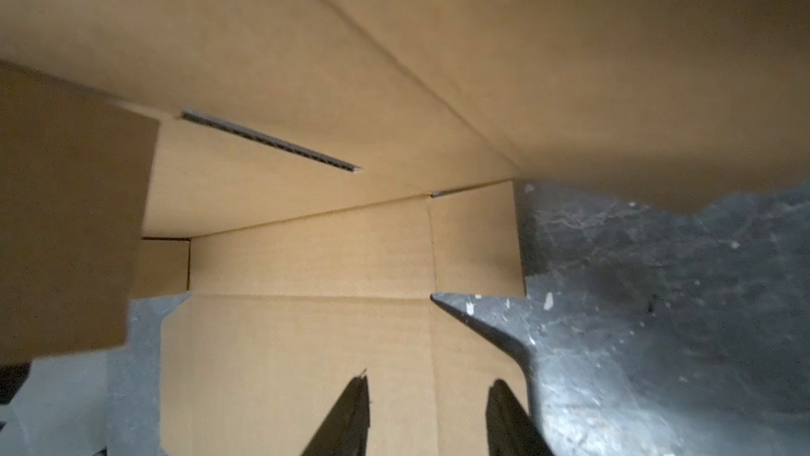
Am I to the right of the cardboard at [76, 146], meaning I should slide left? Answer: yes
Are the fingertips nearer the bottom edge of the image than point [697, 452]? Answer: no
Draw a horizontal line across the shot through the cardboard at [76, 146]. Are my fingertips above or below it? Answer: below
